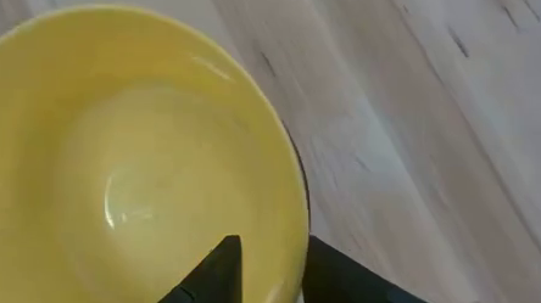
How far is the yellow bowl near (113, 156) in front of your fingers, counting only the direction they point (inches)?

2.0

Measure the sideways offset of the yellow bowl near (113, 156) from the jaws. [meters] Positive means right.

-0.056

